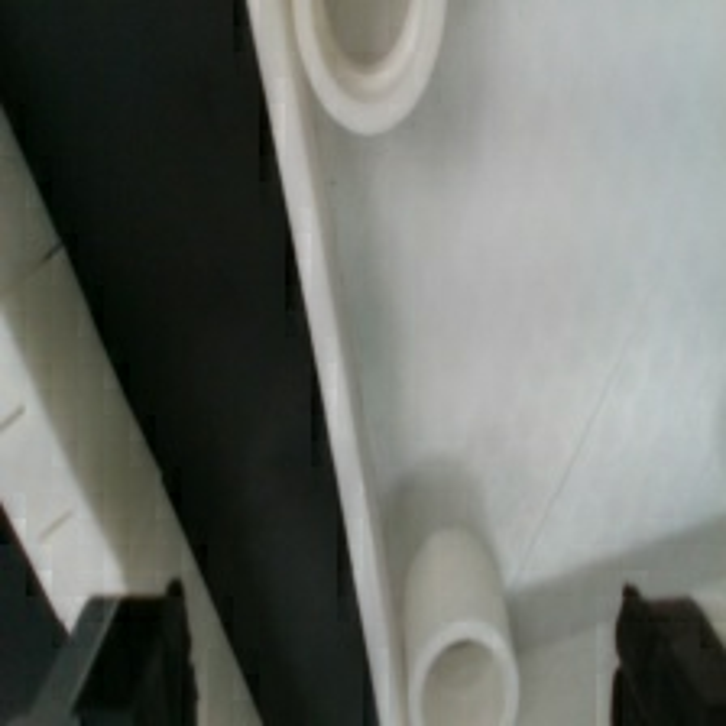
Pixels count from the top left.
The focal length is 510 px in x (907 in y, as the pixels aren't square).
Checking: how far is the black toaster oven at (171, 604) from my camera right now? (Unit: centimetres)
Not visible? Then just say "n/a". n/a
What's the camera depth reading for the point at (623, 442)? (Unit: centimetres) around 16.6 centimeters
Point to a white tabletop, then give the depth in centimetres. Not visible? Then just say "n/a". (536, 358), 15.9 centimeters
